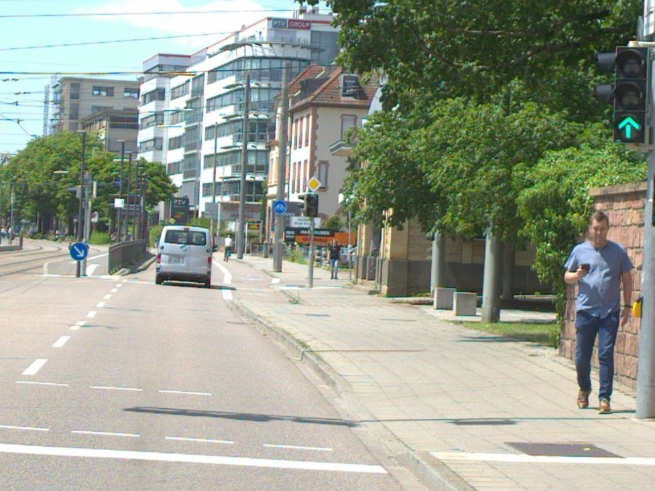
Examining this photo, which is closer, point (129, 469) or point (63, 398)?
point (129, 469)

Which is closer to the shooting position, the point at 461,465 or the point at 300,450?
the point at 461,465

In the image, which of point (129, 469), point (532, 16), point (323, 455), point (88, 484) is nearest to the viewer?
point (88, 484)

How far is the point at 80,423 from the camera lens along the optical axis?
17.1 metres

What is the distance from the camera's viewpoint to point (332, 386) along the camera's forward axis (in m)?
23.3

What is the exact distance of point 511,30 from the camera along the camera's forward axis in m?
33.2

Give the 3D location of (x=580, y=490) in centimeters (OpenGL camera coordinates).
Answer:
(143, -138, -1307)

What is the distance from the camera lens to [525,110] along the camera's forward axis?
43804 millimetres

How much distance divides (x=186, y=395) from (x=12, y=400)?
7.71ft

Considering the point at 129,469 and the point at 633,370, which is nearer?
the point at 129,469

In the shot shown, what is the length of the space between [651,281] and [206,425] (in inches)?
306

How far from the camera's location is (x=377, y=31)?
34077mm

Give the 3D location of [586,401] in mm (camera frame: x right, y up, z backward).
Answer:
(2429, -1451, -21605)

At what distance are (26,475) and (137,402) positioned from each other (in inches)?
233

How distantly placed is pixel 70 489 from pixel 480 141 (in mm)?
33391

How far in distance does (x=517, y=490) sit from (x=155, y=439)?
3.89 meters

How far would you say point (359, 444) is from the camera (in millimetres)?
16872

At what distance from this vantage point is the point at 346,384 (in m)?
24.0

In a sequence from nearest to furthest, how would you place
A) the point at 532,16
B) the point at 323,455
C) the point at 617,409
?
the point at 323,455, the point at 617,409, the point at 532,16

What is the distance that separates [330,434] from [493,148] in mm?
29126

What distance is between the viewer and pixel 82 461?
14.4 meters

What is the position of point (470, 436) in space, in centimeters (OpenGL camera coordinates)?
(109, -145, -1757)

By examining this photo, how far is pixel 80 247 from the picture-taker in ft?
241
